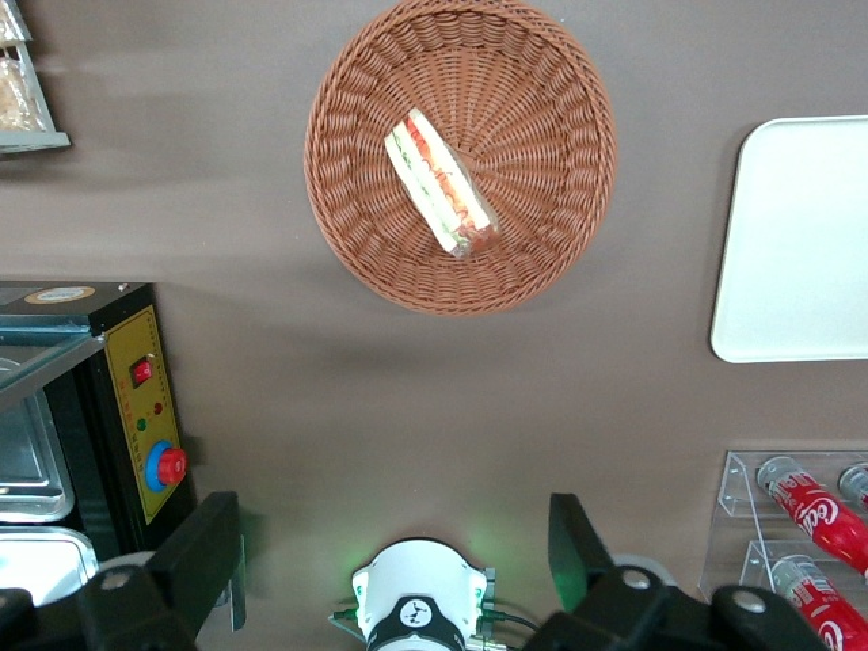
Prompt: From the tips of the fingers, how far is it to the sandwich?
A. 7.7 inches
B. 13.8 inches
Response: B

